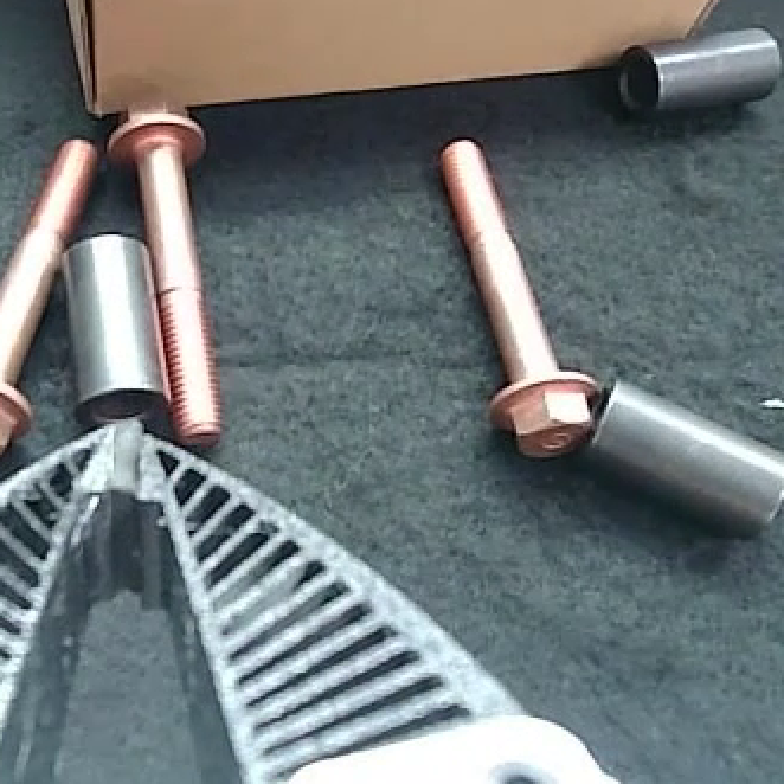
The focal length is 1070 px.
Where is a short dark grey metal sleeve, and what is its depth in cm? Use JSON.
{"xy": [709, 470], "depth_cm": 21.0}
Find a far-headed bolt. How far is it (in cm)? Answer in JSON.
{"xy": [541, 403], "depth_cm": 21.7}
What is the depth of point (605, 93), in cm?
29.8
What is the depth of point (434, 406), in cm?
22.6
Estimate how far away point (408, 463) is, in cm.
21.6
